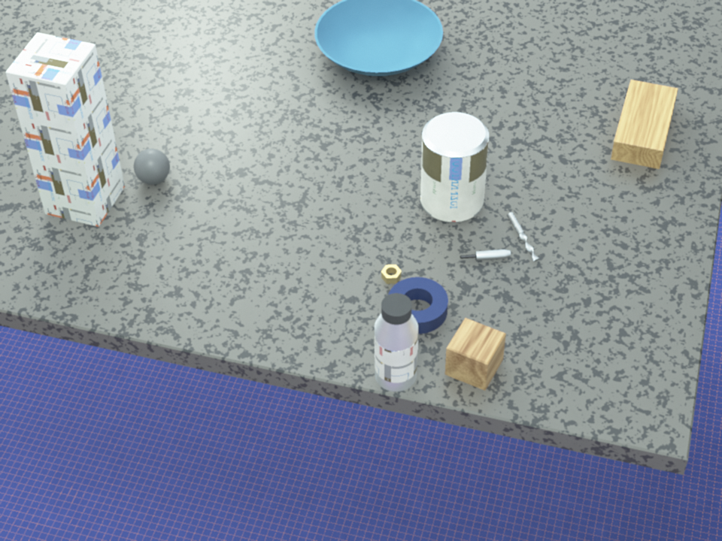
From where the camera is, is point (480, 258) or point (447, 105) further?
point (447, 105)

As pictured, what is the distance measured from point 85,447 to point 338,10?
0.93 m

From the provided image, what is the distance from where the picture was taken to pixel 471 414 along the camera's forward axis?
1309 mm

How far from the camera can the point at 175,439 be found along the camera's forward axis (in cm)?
222.2

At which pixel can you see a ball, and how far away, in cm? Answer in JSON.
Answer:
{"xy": [151, 166], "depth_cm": 150.6}

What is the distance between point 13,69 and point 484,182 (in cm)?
53.2

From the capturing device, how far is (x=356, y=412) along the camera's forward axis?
88.72 inches

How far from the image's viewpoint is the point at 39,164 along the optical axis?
144.3 centimetres

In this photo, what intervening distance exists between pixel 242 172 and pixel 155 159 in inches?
4.23

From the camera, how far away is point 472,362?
130.1cm

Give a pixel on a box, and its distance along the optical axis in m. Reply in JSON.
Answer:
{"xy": [67, 128], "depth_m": 1.382}

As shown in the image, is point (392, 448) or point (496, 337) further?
point (392, 448)

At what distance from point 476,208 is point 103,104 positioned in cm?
43.7

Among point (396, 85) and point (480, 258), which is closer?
point (480, 258)

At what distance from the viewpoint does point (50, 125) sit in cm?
138.8

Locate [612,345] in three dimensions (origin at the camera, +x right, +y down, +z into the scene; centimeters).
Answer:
(26.6, 7.9, 136.3)

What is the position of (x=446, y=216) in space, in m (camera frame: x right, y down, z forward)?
(0.098, -0.063, 1.476)

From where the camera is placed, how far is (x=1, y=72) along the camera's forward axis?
1.68 meters

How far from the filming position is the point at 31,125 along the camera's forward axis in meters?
1.40
